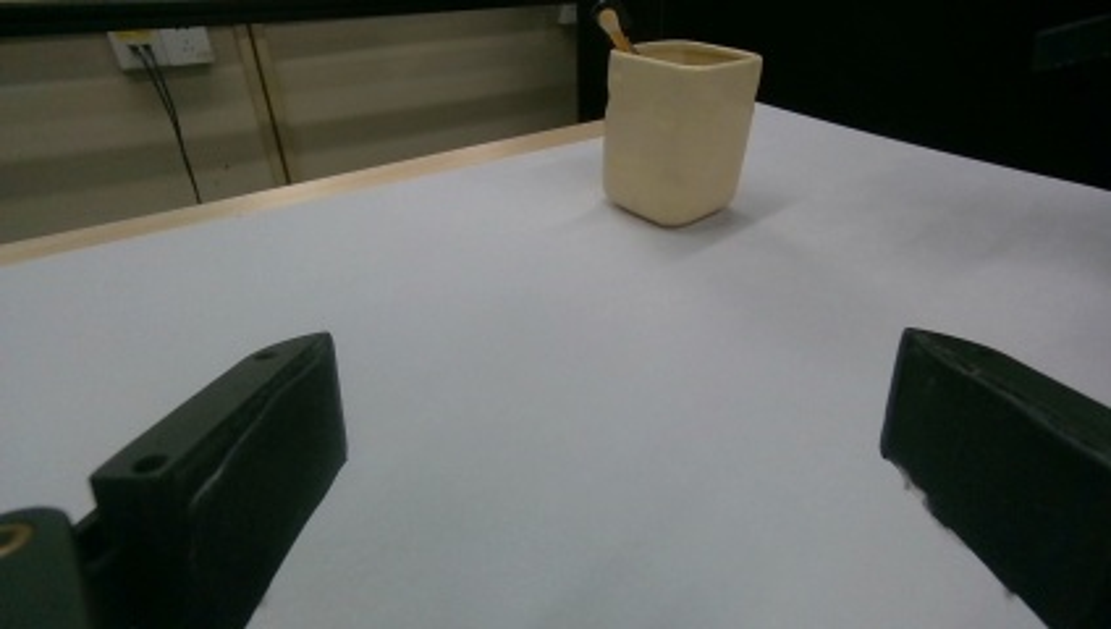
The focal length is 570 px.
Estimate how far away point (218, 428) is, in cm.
6.1
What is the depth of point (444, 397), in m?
0.260
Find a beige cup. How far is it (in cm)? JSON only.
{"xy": [685, 85], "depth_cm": 34.8}
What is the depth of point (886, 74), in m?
0.927
